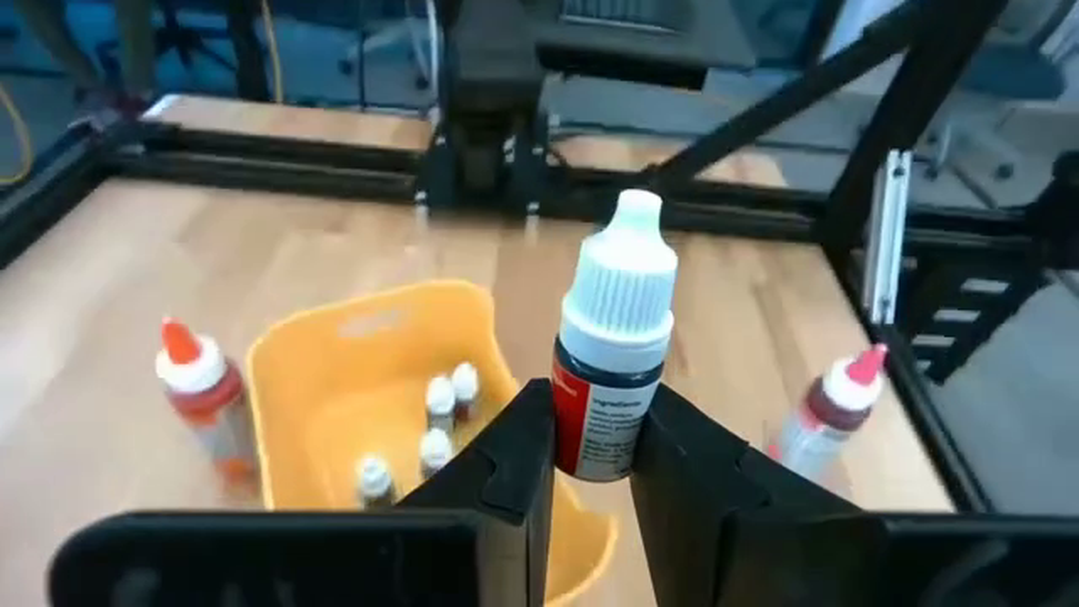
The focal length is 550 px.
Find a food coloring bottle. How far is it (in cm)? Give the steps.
Location: (611, 365)
Opposite edges: (587, 479), (639, 192)
Size in the image = √((639 − 587)² + (479 − 192)²) = 292 px
Actual size ≈ 4.8 cm
Depth = focal length × actual size ÷ size in the image = 550 × 4.8 ÷ 292 = 9.0 cm
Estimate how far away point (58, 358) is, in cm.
37.4
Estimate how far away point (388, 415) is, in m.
0.366
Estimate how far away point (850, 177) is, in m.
0.515
